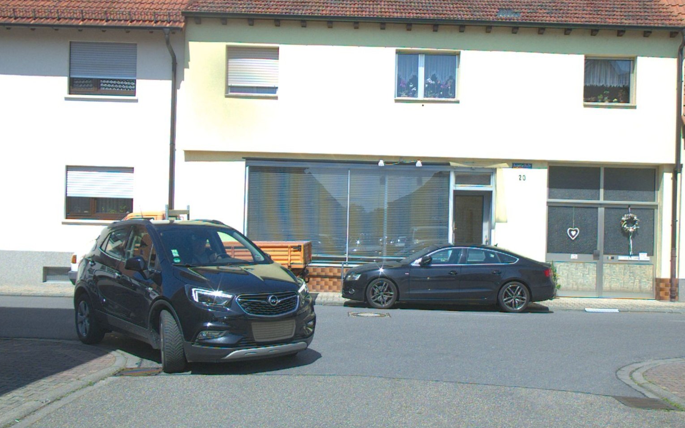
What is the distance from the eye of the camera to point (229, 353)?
25.1 feet

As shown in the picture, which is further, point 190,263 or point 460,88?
point 460,88

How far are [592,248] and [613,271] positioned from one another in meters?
0.77

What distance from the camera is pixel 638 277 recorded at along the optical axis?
718 inches

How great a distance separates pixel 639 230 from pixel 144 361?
13.8 m

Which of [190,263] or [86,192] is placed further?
[86,192]

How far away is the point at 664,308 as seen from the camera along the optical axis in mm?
16471

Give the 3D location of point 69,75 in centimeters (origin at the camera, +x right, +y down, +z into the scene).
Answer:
(-690, -334, 1848)

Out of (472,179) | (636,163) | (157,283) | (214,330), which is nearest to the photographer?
(214,330)

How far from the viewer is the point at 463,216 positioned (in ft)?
72.5

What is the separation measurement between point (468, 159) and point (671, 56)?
5.62m

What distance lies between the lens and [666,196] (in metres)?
18.0

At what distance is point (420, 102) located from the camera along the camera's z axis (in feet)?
59.1

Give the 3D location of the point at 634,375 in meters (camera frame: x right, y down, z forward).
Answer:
(3.53, 1.87, 8.62)

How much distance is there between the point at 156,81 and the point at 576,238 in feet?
37.2

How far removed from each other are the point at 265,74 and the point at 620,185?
9.38m

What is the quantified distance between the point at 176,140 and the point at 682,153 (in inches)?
498

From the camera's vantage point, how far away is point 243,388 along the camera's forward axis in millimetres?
7208

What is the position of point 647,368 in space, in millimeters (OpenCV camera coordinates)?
(3882, 1882, 9079)

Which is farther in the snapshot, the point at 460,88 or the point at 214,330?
the point at 460,88

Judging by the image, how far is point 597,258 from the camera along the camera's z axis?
1826 centimetres

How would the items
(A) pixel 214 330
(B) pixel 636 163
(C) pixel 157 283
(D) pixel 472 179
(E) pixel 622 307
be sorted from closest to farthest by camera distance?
(A) pixel 214 330 < (C) pixel 157 283 < (E) pixel 622 307 < (B) pixel 636 163 < (D) pixel 472 179

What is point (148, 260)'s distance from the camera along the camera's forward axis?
952 cm
